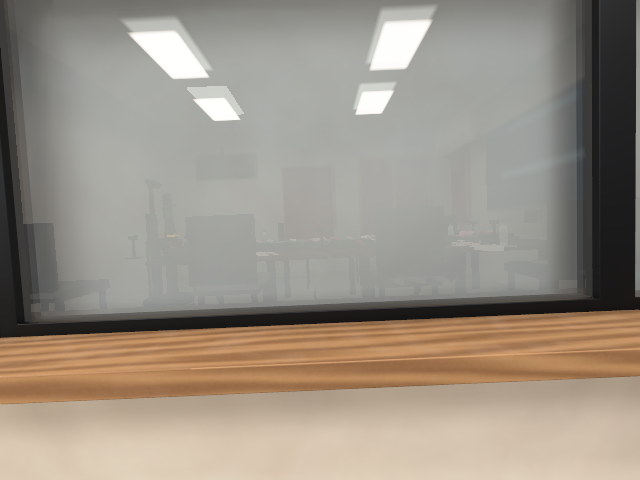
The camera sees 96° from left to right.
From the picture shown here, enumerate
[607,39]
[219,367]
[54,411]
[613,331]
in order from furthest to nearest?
[54,411] → [607,39] → [613,331] → [219,367]

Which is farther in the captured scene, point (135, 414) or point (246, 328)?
point (135, 414)

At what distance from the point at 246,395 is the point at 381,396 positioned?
308mm

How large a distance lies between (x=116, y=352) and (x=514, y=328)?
2.166 ft

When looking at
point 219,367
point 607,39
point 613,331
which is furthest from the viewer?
point 607,39

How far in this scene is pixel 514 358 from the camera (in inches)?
15.55

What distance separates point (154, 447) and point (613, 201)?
1.096 metres

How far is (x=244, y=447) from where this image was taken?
65.8 centimetres

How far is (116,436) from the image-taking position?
2.152 ft

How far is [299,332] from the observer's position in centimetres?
51.2

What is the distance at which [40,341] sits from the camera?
1.720ft

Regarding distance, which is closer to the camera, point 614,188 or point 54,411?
point 614,188

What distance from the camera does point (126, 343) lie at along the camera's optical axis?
0.496 meters

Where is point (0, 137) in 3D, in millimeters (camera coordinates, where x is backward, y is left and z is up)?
(-539, 602, 193)

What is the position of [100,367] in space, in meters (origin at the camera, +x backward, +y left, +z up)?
(-0.409, 0.314, -0.183)

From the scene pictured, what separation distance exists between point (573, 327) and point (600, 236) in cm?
20.3

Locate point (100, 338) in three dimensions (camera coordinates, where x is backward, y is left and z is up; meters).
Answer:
(-0.526, 0.404, -0.181)

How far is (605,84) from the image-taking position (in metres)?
0.536

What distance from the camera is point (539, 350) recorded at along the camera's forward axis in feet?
1.319

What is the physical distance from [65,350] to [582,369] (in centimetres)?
79.3

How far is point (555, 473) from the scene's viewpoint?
66.2cm

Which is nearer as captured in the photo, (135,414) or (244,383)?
(244,383)

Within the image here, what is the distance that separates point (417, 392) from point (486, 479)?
0.864ft
